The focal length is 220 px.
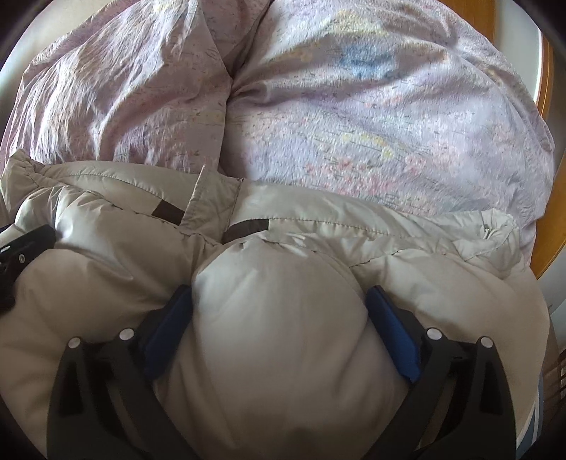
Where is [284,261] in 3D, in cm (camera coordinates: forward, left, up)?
(9.4, -0.1, -1.4)

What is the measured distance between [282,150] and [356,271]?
0.11 meters

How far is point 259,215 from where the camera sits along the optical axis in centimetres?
14.1

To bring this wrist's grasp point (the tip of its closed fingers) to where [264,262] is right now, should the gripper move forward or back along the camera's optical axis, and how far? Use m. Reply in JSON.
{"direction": "back", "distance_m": 0.036}

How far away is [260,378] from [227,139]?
0.19 m

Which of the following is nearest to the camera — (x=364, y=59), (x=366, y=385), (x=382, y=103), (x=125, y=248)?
(x=366, y=385)

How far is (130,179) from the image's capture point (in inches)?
4.89

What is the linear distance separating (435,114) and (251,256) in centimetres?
20.4

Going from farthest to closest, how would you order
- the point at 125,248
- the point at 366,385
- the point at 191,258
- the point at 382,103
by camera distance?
1. the point at 382,103
2. the point at 191,258
3. the point at 125,248
4. the point at 366,385

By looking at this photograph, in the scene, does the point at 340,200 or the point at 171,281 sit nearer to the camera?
the point at 171,281

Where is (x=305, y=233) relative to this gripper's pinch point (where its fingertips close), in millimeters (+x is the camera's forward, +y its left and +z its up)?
(4, -13, 35)

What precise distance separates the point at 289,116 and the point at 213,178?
8.7cm

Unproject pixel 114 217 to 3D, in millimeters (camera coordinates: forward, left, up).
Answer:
(92, 91, 7)

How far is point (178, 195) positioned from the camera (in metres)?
0.14

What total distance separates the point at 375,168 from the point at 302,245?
3.74 inches

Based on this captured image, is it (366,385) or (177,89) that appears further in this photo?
(177,89)

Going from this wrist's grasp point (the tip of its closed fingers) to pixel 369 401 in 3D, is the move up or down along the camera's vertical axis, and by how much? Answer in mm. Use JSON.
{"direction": "down", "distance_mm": 28}

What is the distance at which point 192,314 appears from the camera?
93mm

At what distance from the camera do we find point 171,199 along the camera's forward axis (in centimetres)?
13.1

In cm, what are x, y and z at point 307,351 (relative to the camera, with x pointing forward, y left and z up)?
(7.1, -0.9, -4.5)

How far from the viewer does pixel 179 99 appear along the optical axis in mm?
152

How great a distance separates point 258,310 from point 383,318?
2.27 inches

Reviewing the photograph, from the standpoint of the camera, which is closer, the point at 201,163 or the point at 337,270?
the point at 337,270

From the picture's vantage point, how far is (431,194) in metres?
0.15

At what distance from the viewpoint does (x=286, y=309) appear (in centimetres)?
7.9

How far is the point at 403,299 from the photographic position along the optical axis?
104mm

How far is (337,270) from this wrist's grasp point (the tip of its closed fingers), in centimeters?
3.8
